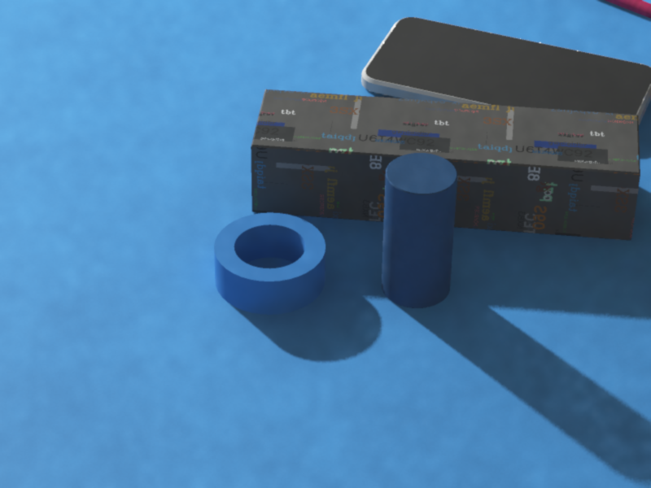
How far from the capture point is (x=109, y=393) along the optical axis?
0.79 meters

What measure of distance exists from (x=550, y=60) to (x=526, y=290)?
183 millimetres

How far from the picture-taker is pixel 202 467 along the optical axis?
2.494 ft

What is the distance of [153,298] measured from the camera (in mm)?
844

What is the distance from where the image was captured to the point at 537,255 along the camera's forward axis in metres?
0.87

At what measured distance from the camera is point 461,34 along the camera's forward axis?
1008 mm

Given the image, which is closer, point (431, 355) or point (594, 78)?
point (431, 355)

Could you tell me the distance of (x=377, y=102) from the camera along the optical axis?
2.952 ft

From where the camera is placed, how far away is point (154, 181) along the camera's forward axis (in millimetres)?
914

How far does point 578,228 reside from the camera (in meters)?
0.88

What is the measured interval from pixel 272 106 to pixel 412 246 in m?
0.12

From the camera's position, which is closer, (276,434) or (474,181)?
(276,434)

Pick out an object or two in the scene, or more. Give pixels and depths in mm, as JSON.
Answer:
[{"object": "cylinder", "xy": [418, 229], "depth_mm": 813}]

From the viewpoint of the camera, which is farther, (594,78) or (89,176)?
(594,78)

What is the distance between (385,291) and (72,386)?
0.15m

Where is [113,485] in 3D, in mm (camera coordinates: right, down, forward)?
(-85, 97, 752)

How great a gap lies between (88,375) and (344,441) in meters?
0.12

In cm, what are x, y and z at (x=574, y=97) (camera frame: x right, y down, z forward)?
(12.7, -7.5, 96.1)
